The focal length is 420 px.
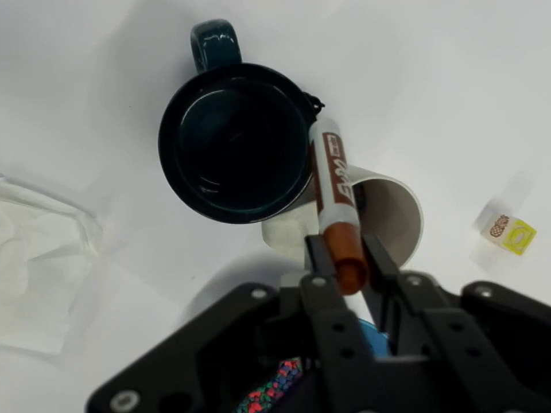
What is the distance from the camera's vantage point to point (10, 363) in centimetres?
35.7

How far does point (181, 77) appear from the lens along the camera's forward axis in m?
0.334

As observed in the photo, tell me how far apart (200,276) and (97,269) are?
0.088m

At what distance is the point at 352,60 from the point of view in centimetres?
36.5

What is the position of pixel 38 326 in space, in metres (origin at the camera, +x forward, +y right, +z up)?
(0.349, -0.198, -0.100)

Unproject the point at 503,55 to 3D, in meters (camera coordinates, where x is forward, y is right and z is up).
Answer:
(0.401, 0.214, 0.143)

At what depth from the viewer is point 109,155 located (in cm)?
33.5

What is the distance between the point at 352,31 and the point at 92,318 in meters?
0.334

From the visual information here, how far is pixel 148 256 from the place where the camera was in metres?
0.364

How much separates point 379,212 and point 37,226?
27.8 centimetres

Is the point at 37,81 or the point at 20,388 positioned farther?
the point at 20,388

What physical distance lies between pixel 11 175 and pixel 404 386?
0.333m

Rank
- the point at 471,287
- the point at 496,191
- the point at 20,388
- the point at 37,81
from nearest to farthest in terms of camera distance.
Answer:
the point at 471,287
the point at 37,81
the point at 20,388
the point at 496,191

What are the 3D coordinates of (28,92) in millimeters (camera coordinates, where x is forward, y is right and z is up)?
(310, -183, 84)

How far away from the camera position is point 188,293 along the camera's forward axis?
15.02 inches

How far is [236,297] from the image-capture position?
118 mm

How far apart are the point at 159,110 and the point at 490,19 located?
0.308m

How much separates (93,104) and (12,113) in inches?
2.26

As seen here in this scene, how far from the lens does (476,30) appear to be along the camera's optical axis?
0.388m

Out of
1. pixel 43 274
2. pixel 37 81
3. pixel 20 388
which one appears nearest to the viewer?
pixel 37 81

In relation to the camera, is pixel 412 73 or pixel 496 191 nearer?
pixel 412 73

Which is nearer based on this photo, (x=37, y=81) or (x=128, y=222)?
(x=37, y=81)

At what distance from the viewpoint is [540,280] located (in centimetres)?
48.3
